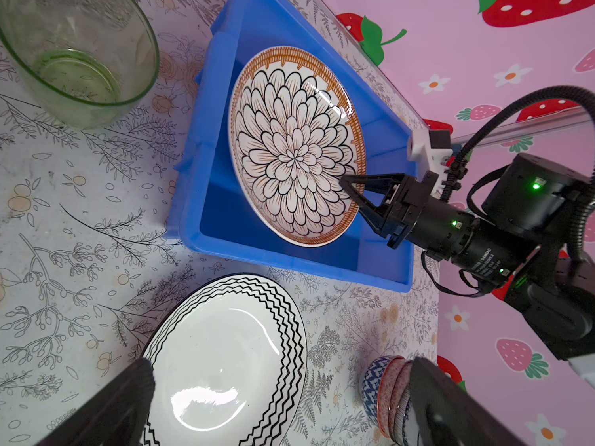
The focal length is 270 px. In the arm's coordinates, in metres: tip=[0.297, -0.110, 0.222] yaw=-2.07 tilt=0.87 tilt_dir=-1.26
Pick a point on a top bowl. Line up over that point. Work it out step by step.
Top bowl: at (74, 31)
Going straight down, the gripper lands at: (138, 299)
Error right in the picture: about -0.066 m
Error up in the picture: about 0.202 m
Picture right, in the arm's axes = (cos(yaw), sin(yaw)) = (cos(-2.07), sin(-2.07)) = (-0.479, -0.878)
Picture up, in the arm's axes = (-sin(yaw), cos(yaw)) = (0.878, -0.479)
Move = error right * picture right + error up * picture up = -0.066 * (-0.479, -0.878) + 0.202 * (0.878, -0.479) = (0.209, -0.039) m
New position = tip + move = (0.297, -0.110) + (0.209, -0.039) = (0.506, -0.149) m
Distance to move = sqrt(0.209^2 + (-0.039)^2) = 0.213 m
Already lined up (within 0.02 m)? 0.213 >= 0.02, so no
